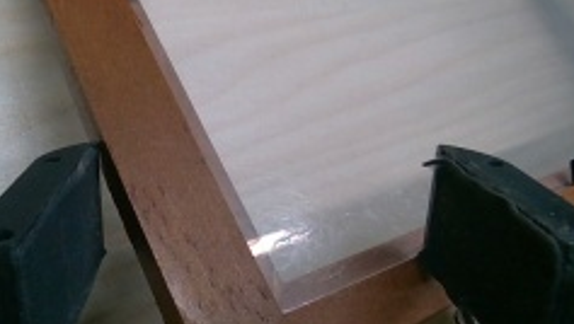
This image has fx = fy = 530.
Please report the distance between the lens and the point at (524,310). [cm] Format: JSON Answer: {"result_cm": 7.5}
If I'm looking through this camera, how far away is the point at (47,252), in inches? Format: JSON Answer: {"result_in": 2.6}
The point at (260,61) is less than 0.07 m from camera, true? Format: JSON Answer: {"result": false}
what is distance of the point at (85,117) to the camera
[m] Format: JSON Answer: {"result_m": 0.095}
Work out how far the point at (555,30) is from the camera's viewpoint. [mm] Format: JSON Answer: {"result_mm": 274}
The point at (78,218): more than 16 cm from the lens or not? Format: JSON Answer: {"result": false}
